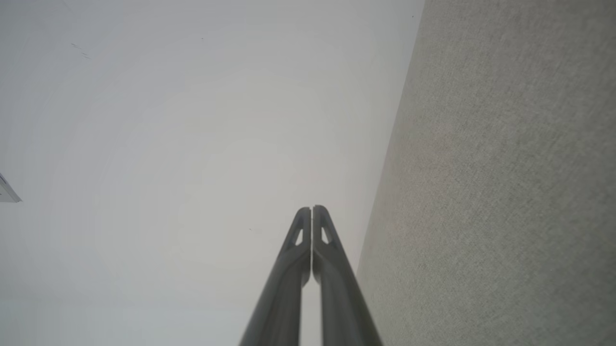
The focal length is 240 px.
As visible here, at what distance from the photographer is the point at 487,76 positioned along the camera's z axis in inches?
6.86

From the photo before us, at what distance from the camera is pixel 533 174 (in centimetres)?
13.6

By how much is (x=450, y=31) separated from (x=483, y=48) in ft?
0.211

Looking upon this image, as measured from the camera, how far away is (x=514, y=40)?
0.495 ft

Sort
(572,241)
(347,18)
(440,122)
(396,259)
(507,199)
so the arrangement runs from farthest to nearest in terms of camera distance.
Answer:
1. (347,18)
2. (396,259)
3. (440,122)
4. (507,199)
5. (572,241)

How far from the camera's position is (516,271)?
5.72 inches

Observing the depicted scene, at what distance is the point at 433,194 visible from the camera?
0.240m

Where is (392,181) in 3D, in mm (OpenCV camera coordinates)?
(131, 16, 363)

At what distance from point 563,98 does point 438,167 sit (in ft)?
0.394

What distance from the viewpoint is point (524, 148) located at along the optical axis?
0.465 ft

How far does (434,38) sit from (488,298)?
0.263 meters

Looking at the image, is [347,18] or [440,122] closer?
[440,122]

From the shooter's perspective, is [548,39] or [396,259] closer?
[548,39]

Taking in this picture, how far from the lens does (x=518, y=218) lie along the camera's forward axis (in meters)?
0.145

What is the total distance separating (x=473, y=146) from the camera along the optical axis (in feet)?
0.611

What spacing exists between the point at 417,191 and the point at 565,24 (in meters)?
0.188

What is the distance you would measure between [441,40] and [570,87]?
0.163 m

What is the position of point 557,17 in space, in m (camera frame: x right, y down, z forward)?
(0.138, -0.085, 0.122)

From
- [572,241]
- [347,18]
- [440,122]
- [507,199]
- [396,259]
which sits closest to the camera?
[572,241]

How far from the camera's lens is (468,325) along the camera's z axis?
0.184 m

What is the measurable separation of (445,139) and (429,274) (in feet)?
0.453

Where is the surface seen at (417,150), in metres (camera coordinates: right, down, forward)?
(0.132, -0.025, 0.285)

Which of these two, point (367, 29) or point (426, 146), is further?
point (367, 29)
